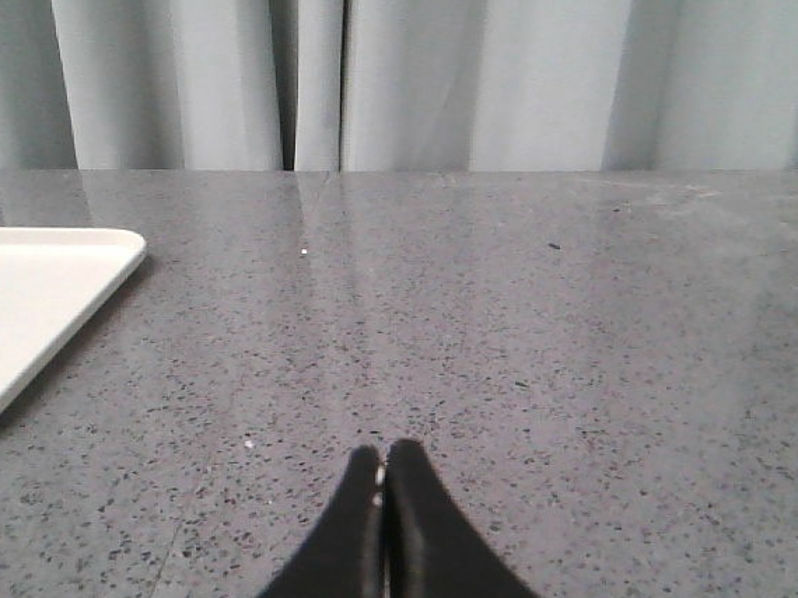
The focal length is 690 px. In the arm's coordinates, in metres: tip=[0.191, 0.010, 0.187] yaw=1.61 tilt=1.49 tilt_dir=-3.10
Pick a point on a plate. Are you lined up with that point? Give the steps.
Plate: pixel (10, 303)
Where the gripper would land if lowered vertically: below the image
Offset right in the image ~ -0.204 m
Offset up in the image ~ 0.240 m
Image right, in the arm's axes = (cos(yaw), sin(yaw)) = (cos(1.61), sin(1.61)) = (-0.039, 0.999)
Image up, in the arm's axes = (-sin(yaw), cos(yaw)) = (-0.999, -0.039)
Move = offset right * image right + offset up * image up = -0.204 * (-0.039, 0.999) + 0.240 * (-0.999, -0.039) = (-0.232, -0.213) m
Goal = tip + move = (0.191, 0.010) + (-0.232, -0.213) = (-0.041, -0.203) m
Length of the move = sqrt((-0.232)**2 + (-0.213)**2) = 0.315 m
Lined up (within 0.02 m)? 0.315 >= 0.02, so no
